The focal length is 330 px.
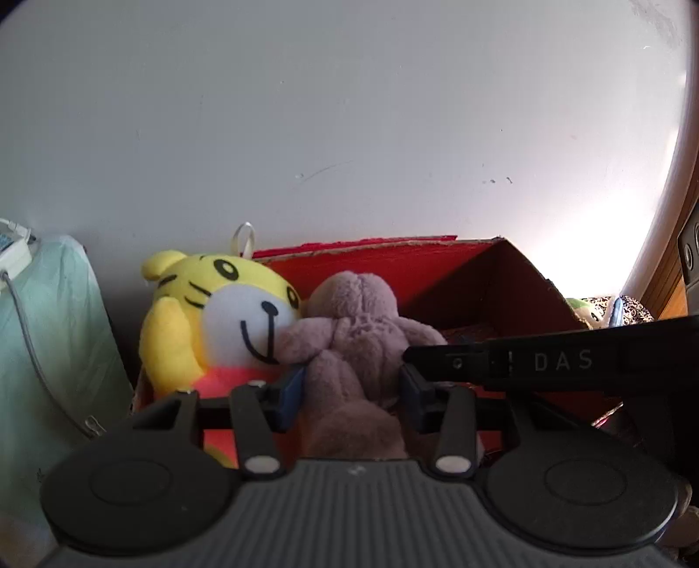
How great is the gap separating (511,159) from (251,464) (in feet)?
1.229

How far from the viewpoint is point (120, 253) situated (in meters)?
0.323

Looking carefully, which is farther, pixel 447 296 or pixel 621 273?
pixel 621 273

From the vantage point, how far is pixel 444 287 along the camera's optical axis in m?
0.310

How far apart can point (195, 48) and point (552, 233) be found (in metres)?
0.475

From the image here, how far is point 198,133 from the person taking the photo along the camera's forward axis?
0.265 metres

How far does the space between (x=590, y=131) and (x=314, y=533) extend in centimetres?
46.1

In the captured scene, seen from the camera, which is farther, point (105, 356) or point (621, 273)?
point (621, 273)

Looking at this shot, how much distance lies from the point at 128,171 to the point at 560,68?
0.492 meters

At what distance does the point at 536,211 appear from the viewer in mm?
363

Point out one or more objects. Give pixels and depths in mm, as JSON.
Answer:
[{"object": "mauve teddy bear", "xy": [354, 344], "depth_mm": 141}, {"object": "yellow tiger plush", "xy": [218, 315], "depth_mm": 161}, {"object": "open red cardboard box", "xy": [437, 266], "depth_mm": 290}]

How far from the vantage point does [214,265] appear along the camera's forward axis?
17.9 cm

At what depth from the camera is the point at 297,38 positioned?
0.225 m

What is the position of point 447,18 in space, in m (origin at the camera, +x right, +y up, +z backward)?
(0.084, 0.262, -0.222)

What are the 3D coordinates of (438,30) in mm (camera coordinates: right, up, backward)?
(75, 249, -230)

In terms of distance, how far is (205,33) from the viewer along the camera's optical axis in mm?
204

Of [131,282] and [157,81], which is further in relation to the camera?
[131,282]

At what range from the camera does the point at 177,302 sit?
5.97 inches
